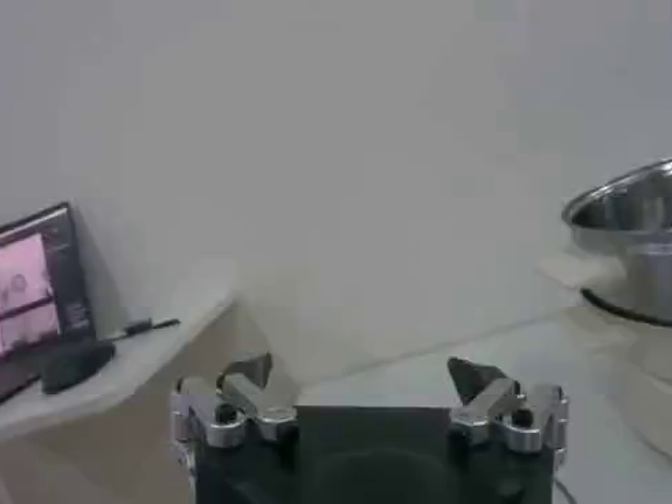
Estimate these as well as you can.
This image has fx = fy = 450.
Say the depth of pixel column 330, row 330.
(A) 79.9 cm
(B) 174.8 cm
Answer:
(A) 79.9 cm
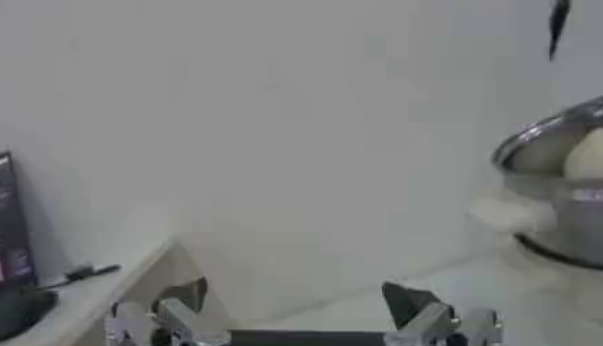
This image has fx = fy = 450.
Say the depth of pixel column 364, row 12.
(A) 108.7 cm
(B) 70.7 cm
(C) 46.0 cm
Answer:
(B) 70.7 cm
